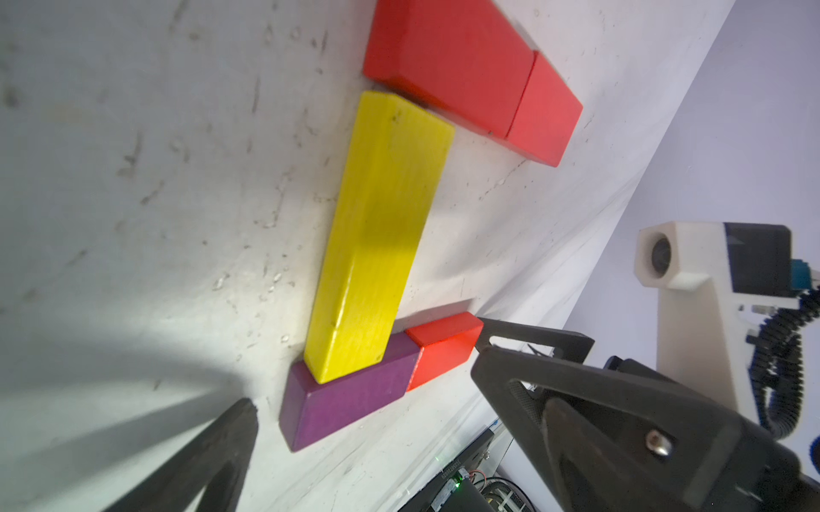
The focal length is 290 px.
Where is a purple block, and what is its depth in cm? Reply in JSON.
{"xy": [320, 408], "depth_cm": 10.7}
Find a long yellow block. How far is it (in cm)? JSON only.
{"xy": [402, 139], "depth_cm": 8.0}
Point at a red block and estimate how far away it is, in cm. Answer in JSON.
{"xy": [445, 338], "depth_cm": 15.3}
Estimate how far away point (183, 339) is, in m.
0.077
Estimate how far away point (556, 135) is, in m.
0.134
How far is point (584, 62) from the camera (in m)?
0.153
